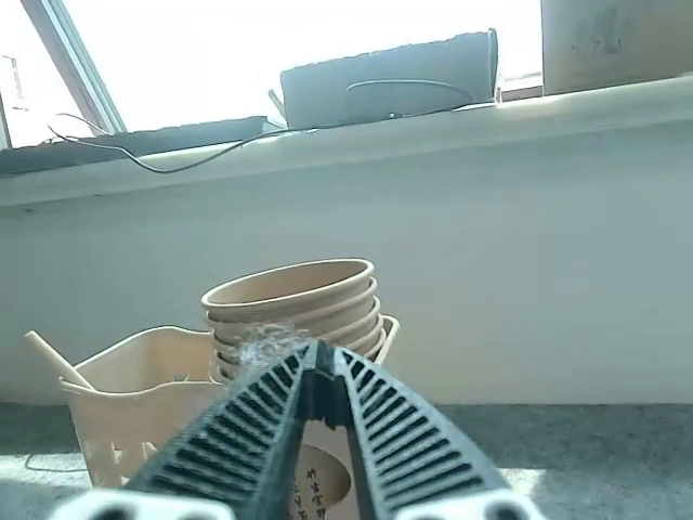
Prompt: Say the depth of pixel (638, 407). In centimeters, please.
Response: Looks like 43 cm.

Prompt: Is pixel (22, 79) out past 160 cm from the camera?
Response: no

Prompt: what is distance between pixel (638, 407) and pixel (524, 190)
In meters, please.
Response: Close to 0.21 m.

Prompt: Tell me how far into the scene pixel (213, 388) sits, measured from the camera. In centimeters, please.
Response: 19 cm or so.

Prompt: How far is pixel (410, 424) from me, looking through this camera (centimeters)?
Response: Roughly 10 cm.

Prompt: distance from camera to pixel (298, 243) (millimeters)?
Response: Looks like 488 mm.

